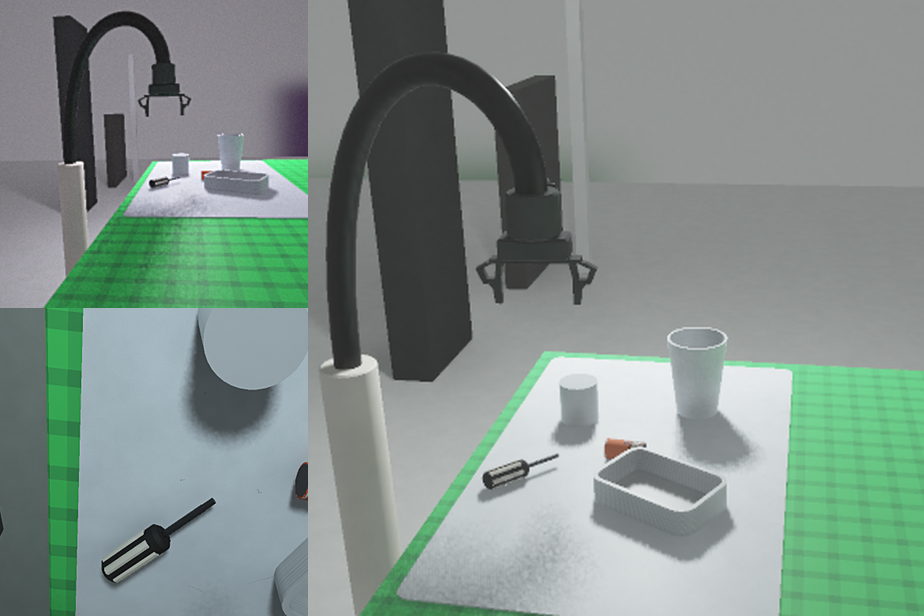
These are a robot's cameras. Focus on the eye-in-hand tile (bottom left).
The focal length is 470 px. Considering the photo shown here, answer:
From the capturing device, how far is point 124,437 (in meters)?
0.328

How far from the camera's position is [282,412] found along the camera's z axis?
1.034 feet

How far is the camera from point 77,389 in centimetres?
31.4

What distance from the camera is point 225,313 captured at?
9.03 inches

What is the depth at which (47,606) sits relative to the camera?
1293 millimetres

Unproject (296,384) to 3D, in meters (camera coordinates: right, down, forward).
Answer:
(0.092, -0.050, 0.305)

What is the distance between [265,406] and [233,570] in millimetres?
145

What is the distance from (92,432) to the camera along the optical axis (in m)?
0.327

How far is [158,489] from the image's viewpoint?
1.143 ft

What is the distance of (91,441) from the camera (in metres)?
0.330

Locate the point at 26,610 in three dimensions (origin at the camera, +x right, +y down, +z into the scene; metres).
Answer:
(-0.348, 0.404, 1.301)

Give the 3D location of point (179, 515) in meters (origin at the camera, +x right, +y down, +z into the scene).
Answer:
(0.020, 0.040, 0.360)

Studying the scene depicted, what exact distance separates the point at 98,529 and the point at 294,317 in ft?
0.710

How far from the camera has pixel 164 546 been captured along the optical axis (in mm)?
348
